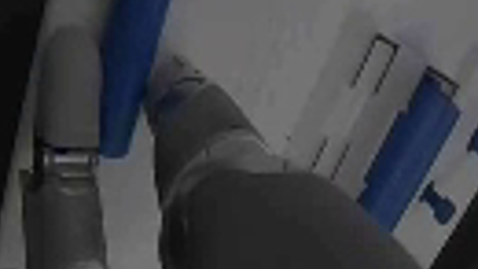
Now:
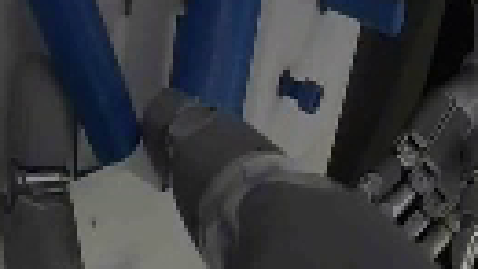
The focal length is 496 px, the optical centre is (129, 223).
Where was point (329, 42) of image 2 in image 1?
[466, 175]
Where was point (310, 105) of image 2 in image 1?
[442, 218]
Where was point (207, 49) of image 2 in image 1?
[410, 144]
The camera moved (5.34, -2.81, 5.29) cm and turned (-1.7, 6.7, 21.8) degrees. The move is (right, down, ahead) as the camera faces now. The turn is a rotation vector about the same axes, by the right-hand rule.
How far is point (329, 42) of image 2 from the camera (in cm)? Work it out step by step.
Match in image 1: (466, 175)
Lens distortion: too large to triangulate
Depth ≈ 27.2 cm
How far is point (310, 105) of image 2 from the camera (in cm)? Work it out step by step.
Match in image 1: (442, 218)
Lens distortion: too large to triangulate
Depth ≈ 22.8 cm
